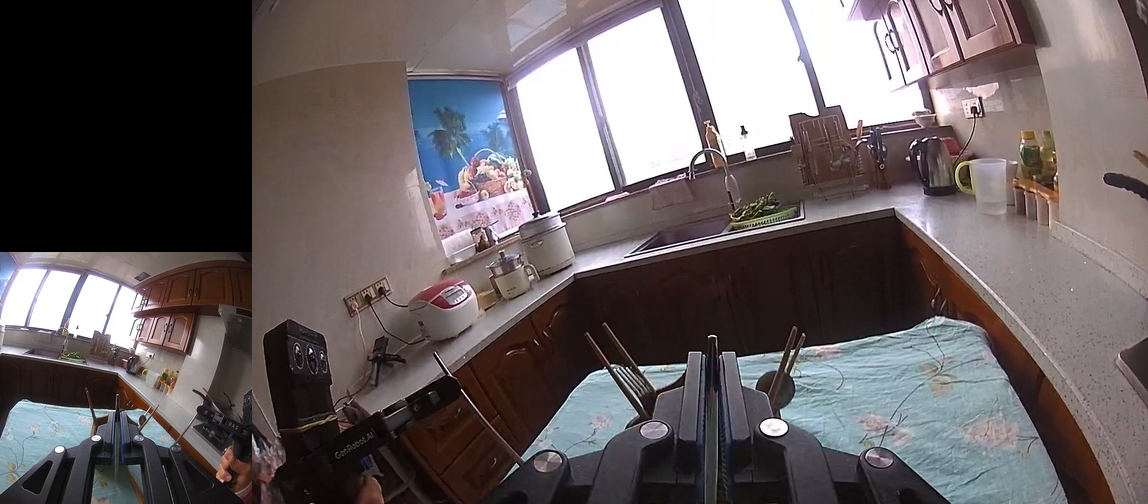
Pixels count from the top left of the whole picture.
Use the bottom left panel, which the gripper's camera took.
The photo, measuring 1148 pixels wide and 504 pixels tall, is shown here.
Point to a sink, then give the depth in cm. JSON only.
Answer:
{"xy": [44, 353], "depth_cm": 141.8}

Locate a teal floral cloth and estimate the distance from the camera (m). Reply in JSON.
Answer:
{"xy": [38, 427], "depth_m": 0.354}

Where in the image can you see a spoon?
[142, 419]

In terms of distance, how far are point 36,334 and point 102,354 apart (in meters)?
1.061

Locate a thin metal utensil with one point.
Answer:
(117,404)

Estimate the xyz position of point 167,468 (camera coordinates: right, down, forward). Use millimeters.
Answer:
(27, 56, 60)

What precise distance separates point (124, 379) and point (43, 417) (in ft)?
3.236

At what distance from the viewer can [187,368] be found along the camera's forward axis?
115.2cm

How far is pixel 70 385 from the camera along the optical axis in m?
1.254

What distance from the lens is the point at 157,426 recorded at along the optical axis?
24.96 inches

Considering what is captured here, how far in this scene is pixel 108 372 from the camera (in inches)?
55.31

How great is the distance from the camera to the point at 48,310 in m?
1.384

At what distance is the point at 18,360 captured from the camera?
928mm

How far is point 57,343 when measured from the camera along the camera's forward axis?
155.3cm

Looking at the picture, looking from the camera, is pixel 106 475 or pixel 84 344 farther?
pixel 84 344

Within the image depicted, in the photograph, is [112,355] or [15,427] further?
[112,355]

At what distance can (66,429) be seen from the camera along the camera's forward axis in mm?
416

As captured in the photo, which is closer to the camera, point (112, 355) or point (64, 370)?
point (64, 370)

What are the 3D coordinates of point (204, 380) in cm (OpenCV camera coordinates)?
(70.2, 1.1, 94.9)

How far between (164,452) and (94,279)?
7.713ft

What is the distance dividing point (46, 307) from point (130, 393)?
1.723 m
